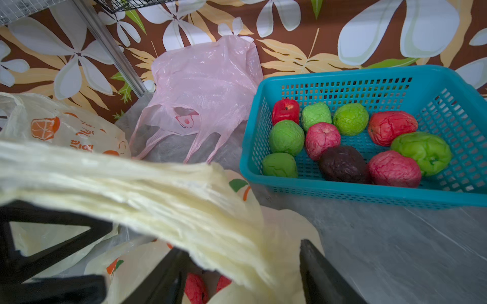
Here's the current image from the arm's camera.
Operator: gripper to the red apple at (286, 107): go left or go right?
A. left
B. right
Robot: B
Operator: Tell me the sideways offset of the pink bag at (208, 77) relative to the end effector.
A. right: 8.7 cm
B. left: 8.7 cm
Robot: B
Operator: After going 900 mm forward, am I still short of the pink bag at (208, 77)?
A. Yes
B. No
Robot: B
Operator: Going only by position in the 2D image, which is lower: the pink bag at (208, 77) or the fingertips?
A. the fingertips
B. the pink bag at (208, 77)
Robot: A
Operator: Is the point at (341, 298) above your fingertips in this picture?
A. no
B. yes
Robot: A
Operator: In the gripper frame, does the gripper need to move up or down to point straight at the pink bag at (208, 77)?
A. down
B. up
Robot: B
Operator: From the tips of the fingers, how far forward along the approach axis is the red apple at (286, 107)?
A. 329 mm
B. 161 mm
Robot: A
